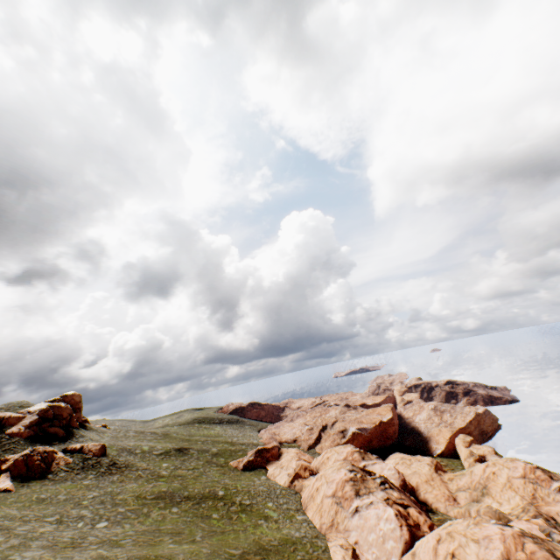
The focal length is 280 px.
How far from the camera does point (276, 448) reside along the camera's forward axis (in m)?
60.8

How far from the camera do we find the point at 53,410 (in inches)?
1984

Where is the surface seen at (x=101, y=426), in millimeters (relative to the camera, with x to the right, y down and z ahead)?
(-40980, 33565, 64125)

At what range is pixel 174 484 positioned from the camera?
134 feet

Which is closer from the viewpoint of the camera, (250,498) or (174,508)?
(174,508)

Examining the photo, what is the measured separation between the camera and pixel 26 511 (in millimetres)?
29344

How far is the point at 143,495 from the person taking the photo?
3625 cm

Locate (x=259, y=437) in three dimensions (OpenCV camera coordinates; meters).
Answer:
(-5.51, 42.30, 75.00)

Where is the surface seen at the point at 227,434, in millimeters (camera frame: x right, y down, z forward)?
(-14213, 42160, 76438)

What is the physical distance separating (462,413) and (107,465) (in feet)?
283

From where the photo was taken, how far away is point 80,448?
44500mm

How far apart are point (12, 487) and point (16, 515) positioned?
10.1 m

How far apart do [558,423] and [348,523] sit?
81.9 m

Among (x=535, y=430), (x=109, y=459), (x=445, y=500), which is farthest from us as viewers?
(x=535, y=430)

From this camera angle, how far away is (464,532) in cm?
2345

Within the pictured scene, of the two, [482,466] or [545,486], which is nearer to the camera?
[545,486]

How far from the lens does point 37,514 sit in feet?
91.8

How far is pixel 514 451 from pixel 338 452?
156 feet

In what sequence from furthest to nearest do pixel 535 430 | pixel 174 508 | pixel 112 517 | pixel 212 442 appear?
pixel 535 430, pixel 212 442, pixel 174 508, pixel 112 517

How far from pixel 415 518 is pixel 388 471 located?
47.7ft

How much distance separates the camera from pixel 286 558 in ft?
84.5

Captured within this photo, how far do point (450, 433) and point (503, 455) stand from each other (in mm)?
10825

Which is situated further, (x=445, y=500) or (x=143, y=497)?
(x=445, y=500)
